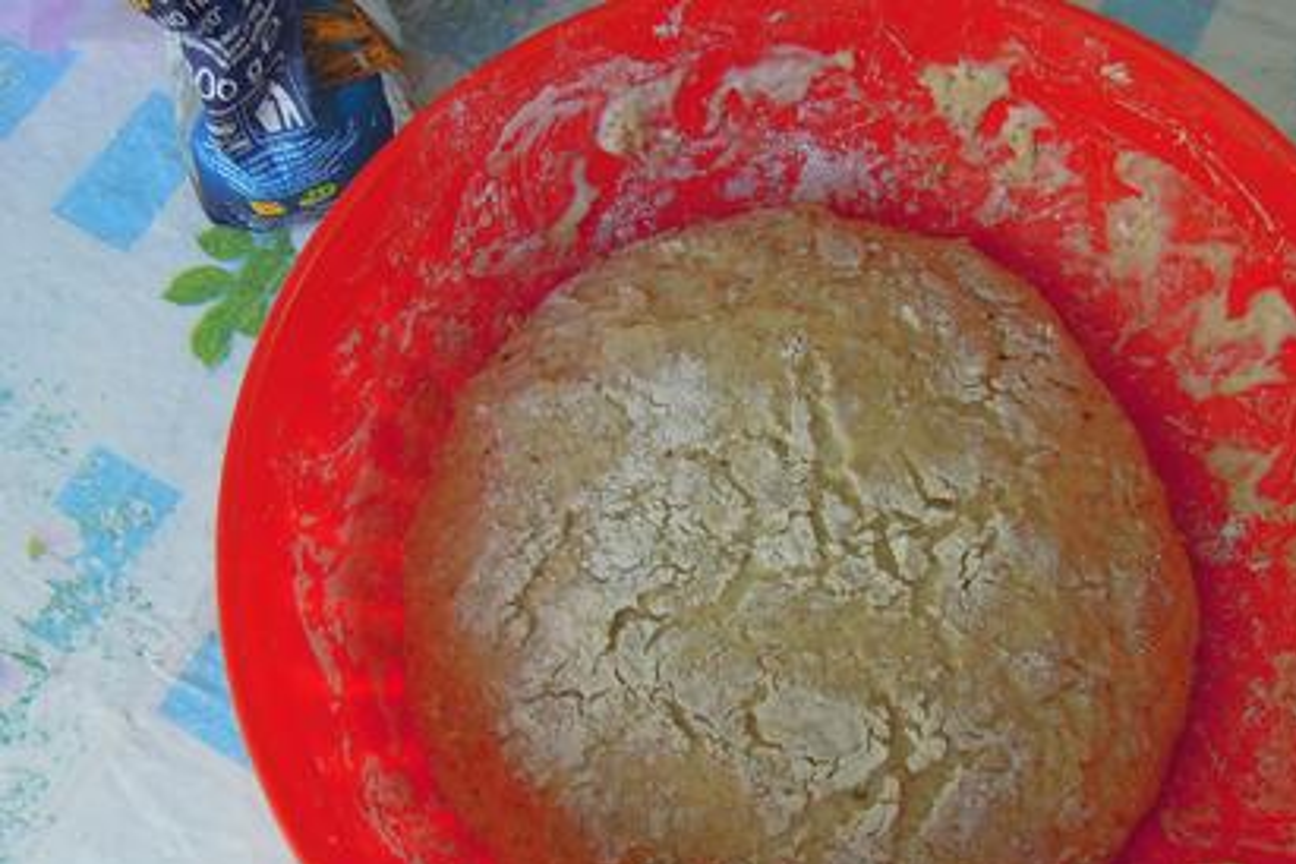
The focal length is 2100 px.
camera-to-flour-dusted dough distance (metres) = 0.595
